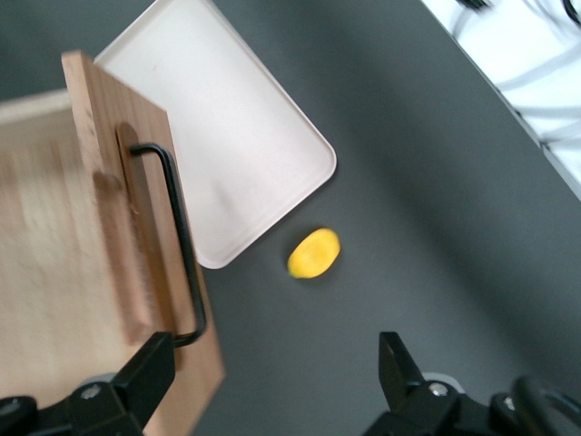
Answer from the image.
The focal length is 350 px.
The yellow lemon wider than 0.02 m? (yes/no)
Yes.
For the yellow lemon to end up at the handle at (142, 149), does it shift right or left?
Left.
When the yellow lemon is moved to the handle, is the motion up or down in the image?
Up.
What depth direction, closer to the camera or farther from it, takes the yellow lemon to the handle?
Closer.
